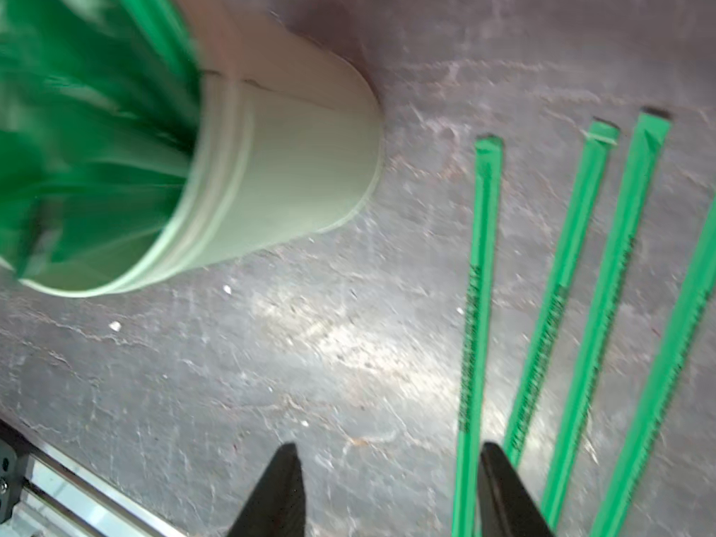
In this image, the depth of point (594, 33) is roughly 22 centimetres.
Point (420, 378) has a depth from the camera of 29 centimetres.
The distance separating point (363, 398) and point (630, 488) is roughly 15 centimetres.
Of point (630, 488) and point (68, 439), the one farther from the camera is point (68, 439).
From the lens, point (471, 490) is about 29 centimetres away.
Seen from the camera, point (363, 398) lies at a depth of 31 centimetres.
